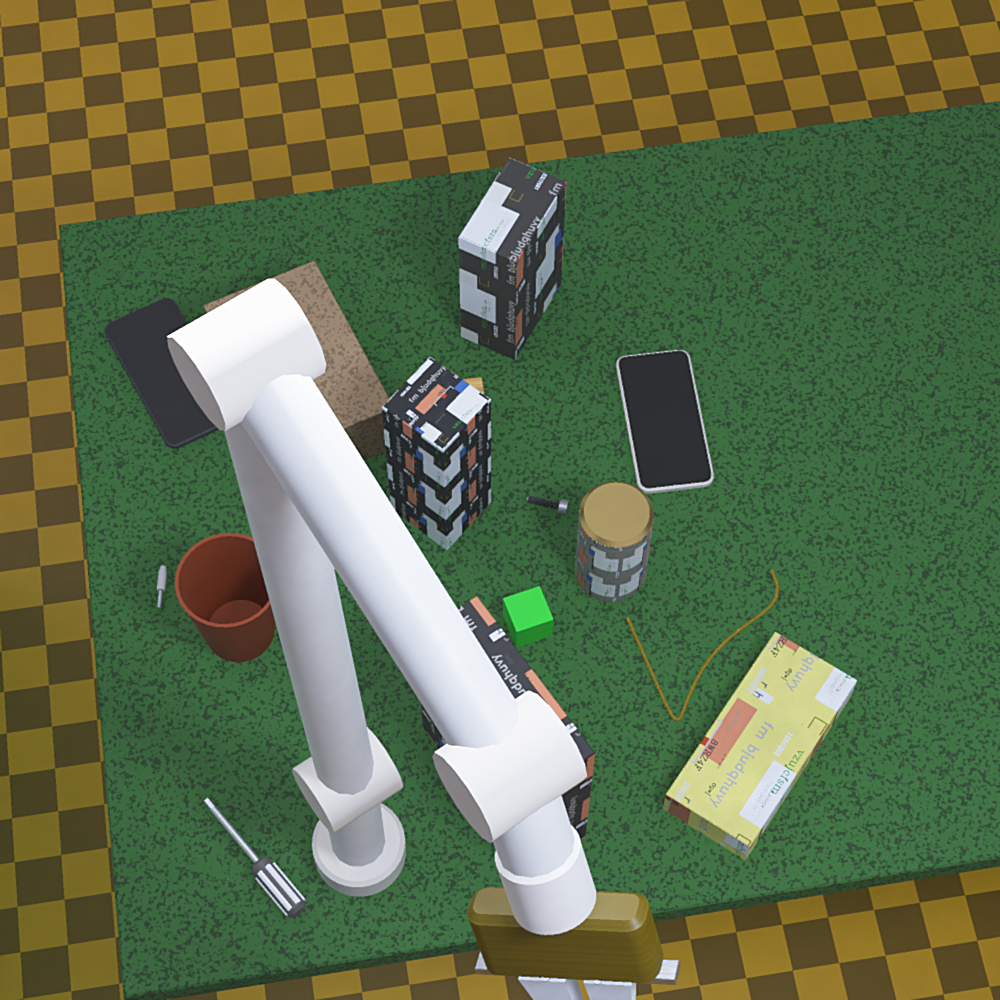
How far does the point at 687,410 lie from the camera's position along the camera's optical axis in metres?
2.082

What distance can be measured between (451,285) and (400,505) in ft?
0.868

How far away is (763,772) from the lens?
1.879 m

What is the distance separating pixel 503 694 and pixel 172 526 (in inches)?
34.24

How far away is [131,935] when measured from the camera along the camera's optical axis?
1851mm

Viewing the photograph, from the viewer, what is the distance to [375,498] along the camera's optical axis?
120.5 cm

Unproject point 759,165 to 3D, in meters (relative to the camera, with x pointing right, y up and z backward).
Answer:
(0.267, 0.344, -2.226)

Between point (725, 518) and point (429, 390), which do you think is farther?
point (725, 518)

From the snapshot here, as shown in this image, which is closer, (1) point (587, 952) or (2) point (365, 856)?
(1) point (587, 952)

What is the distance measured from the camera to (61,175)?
3088 millimetres

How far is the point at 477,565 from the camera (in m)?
2.014

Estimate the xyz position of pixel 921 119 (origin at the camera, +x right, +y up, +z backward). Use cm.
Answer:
(43.9, 39.6, -225.4)

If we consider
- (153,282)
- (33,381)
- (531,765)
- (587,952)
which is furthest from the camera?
(33,381)

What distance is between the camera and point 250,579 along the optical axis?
196.0cm

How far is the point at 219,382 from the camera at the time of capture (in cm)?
117.1

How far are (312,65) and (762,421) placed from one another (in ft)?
4.392

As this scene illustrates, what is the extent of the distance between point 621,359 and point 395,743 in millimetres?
449

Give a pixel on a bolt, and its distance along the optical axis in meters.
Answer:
(551, 504), 2.032 meters
